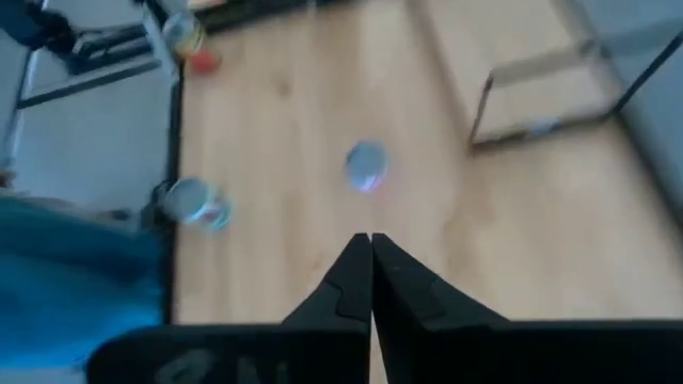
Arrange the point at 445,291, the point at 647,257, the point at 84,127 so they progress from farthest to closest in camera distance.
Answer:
the point at 84,127 → the point at 647,257 → the point at 445,291

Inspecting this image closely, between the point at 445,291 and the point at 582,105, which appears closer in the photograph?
the point at 445,291

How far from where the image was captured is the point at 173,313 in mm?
561

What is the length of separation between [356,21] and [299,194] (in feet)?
1.23

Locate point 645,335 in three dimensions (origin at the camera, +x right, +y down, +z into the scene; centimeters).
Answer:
(3.0, 1.4, 3.4)

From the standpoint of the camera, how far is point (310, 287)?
1.713 ft

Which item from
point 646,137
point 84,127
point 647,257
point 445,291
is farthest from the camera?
point 84,127

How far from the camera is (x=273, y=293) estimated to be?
20.92 inches

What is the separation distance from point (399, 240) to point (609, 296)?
0.889ft

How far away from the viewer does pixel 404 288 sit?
7.5cm

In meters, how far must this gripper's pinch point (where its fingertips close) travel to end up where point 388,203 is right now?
0.43

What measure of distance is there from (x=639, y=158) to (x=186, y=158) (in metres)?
0.74

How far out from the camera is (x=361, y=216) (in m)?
0.54

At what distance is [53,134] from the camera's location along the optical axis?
192.2cm

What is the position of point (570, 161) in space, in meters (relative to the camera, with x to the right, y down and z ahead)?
(0.333, -0.040, 0.495)

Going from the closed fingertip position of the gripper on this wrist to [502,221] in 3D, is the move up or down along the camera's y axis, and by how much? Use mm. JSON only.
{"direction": "down", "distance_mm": 27}

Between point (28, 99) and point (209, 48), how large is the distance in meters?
2.19

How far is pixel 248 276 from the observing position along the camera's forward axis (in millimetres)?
551

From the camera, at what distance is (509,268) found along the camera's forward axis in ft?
1.53

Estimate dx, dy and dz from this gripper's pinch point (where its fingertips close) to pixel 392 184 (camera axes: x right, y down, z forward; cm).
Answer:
(7.1, -2.7, 44.0)

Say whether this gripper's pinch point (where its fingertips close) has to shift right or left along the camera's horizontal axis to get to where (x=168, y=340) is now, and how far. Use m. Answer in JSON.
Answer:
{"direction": "left", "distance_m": 0.027}

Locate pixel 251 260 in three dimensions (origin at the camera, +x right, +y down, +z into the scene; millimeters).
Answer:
(-146, 116, 560)

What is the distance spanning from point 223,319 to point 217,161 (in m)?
0.28

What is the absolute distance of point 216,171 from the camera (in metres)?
0.64

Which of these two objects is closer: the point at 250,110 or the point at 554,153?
the point at 554,153

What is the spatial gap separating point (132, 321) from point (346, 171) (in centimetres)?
41.0

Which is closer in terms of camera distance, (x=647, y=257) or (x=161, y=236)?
(x=647, y=257)
